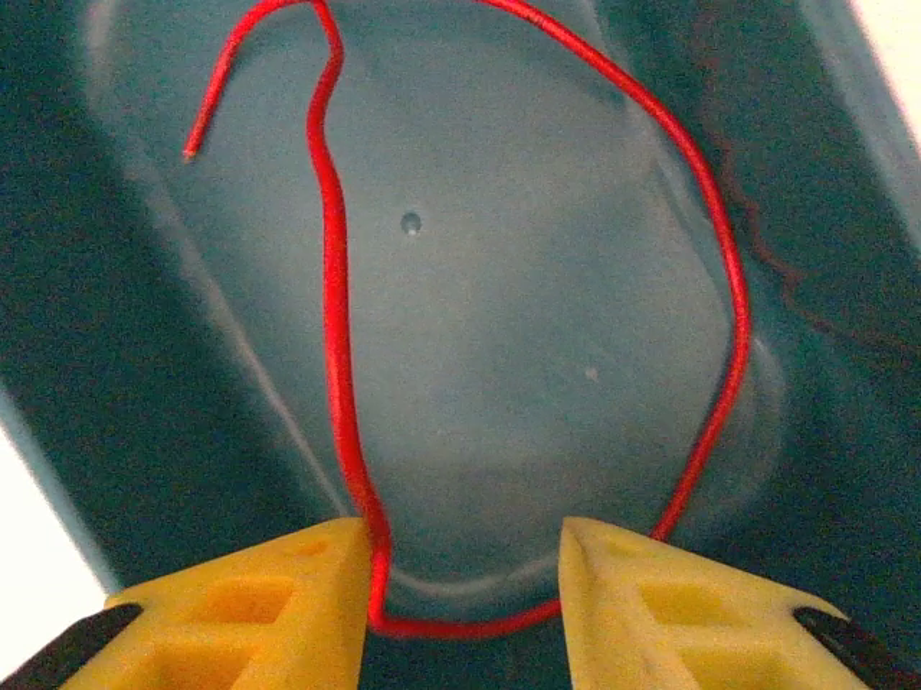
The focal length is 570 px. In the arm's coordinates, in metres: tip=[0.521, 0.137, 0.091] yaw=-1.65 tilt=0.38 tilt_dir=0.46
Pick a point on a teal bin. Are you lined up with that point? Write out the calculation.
Teal bin: at (541, 315)
Going straight down, the gripper lands at: (512, 431)
Gap right in the image ~ 0.007 m
Gap up in the image ~ 0.034 m
Image right, in the arm's axes = (cos(yaw), sin(yaw)) = (cos(-1.65), sin(-1.65)) = (-0.079, -0.997)
Image up, in the arm's axes = (-sin(yaw), cos(yaw)) = (0.997, -0.079)
Move = gap right * image right + gap up * image up = 0.007 * (-0.079, -0.997) + 0.034 * (0.997, -0.079) = (0.033, -0.010) m
Goal = tip + move = (0.521, 0.137) + (0.033, -0.010) = (0.554, 0.127) m
Length of the move = sqrt(0.033**2 + (-0.010)**2) = 0.034 m
Lined up (within 0.02 m)? 0.034 >= 0.02, so no
